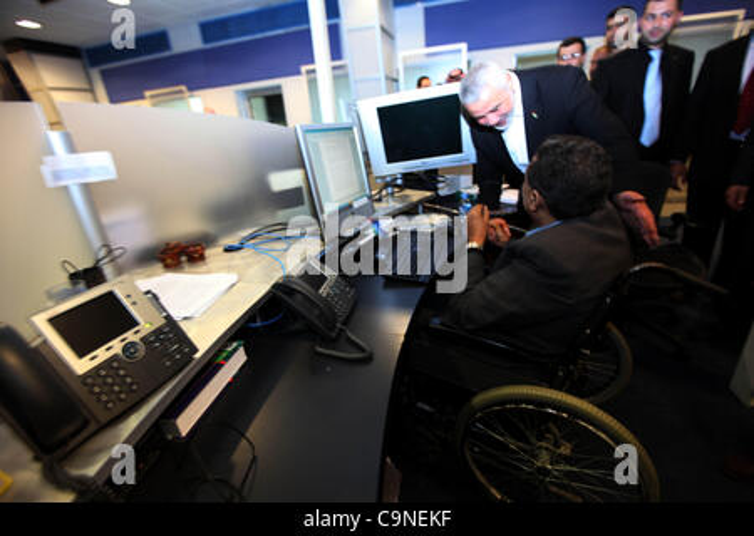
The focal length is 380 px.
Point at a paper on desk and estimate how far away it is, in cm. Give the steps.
Position in the image: (188, 292)
Opposite edges: (143, 290), (237, 280)
Apparent span = sqrt((237 - 143)^2 + (290 - 280)^2) = 95 px
Real span ≈ 22.2 cm
Distance = focal length * real span / apparent span = 380 * 22.2 / 95 = 88.8 cm
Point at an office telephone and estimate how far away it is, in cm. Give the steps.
Position in the image: (322, 307)
Opposite edges: (295, 277), (366, 357)
Apparent span = sqrt((366 - 295)^2 + (357 - 277)^2) = 107 px
Real span ≈ 26.0 cm
Distance = focal length * real span / apparent span = 380 * 26.0 / 107 = 92.3 cm
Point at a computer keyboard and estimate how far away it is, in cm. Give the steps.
Position in the image: (418, 252)
Opposite edges: (381, 273), (451, 231)
Apparent span = sqrt((451 - 381)^2 + (273 - 231)^2) = 82 px
Real span ≈ 28.0 cm
Distance = focal length * real span / apparent span = 380 * 28.0 / 82 = 129.8 cm
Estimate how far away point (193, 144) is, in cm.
113.9
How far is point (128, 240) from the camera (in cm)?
102.1
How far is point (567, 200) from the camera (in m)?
0.977
